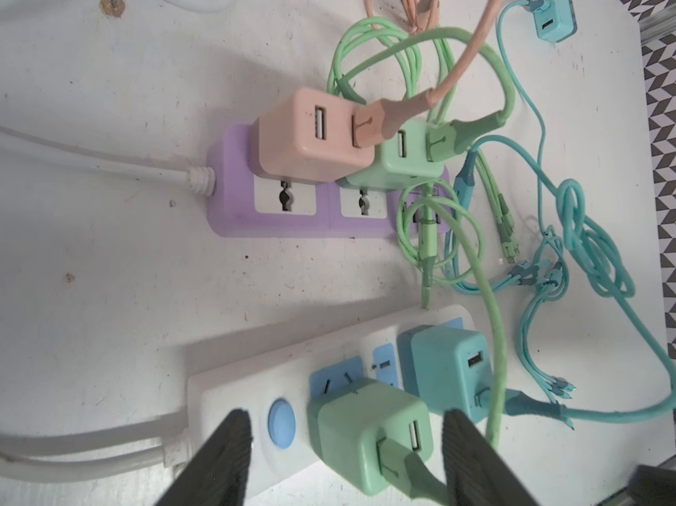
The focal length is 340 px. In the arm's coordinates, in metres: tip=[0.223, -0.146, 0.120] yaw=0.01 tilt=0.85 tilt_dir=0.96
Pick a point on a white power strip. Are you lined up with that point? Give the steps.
White power strip: at (236, 376)
Going straight down, the gripper lands at: (241, 380)
Error right in the image ≈ -0.001 m
Error up in the image ≈ 0.002 m
Image right, in the arm's axes = (cos(yaw), sin(yaw)) = (cos(0.01), sin(0.01)) = (1.000, 0.010)
Image up, in the arm's axes = (-sin(yaw), cos(yaw)) = (-0.010, 1.000)
Move = error right × image right + error up × image up = -0.001 × (1.000, 0.010) + 0.002 × (-0.010, 1.000) = (-0.001, 0.002) m
Goal = tip + move = (0.223, -0.146) + (-0.001, 0.002) = (0.222, -0.144) m
Distance to move = √((-0.001)² + 0.002²) = 0.002 m
Lined up (within 0.02 m)? 0.002 < 0.02, so yes
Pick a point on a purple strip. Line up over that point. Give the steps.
Purple strip: at (273, 221)
Going straight down, the gripper lands at: (241, 380)
Error right in the image ≈ 0.012 m
Error up in the image ≈ 0.070 m
Image right, in the arm's axes = (cos(yaw), sin(yaw)) = (cos(0.01), sin(0.01)) = (1.000, 0.010)
Image up, in the arm's axes = (-sin(yaw), cos(yaw)) = (-0.010, 1.000)
Move = error right × image right + error up × image up = 0.012 × (1.000, 0.010) + 0.070 × (-0.010, 1.000) = (0.011, 0.070) m
Goal = tip + move = (0.223, -0.146) + (0.011, 0.070) = (0.234, -0.076) m
Distance to move = √(0.011² + 0.070²) = 0.071 m
Already lined up (within 0.02 m)? 0.071 ≥ 0.02, so no
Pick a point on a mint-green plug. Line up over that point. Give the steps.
Mint-green plug: at (368, 433)
Going straight down, the gripper lands at: (241, 380)
Error right in the image ≈ 0.039 m
Error up in the image ≈ -0.015 m
Image right, in the arm's axes = (cos(yaw), sin(yaw)) = (cos(0.01), sin(0.01)) = (1.000, 0.010)
Image up, in the arm's axes = (-sin(yaw), cos(yaw)) = (-0.010, 1.000)
Move = error right × image right + error up × image up = 0.039 × (1.000, 0.010) + (-0.015) × (-0.010, 1.000) = (0.039, -0.015) m
Goal = tip + move = (0.223, -0.146) + (0.039, -0.015) = (0.262, -0.161) m
Distance to move = √(0.039² + (-0.015)²) = 0.042 m
Already lined up (within 0.02 m)? 0.042 ≥ 0.02, so no
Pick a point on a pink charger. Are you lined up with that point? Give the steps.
Pink charger: at (310, 140)
Going straight down, the gripper lands at: (241, 380)
Error right in the image ≈ 0.006 m
Error up in the image ≈ 0.092 m
Image right, in the arm's axes = (cos(yaw), sin(yaw)) = (cos(0.01), sin(0.01)) = (1.000, 0.010)
Image up, in the arm's axes = (-sin(yaw), cos(yaw)) = (-0.010, 1.000)
Move = error right × image right + error up × image up = 0.006 × (1.000, 0.010) + 0.092 × (-0.010, 1.000) = (0.005, 0.092) m
Goal = tip + move = (0.223, -0.146) + (0.005, 0.092) = (0.228, -0.054) m
Distance to move = √(0.005² + 0.092²) = 0.092 m
Lined up (within 0.02 m)? 0.092 ≥ 0.02, so no
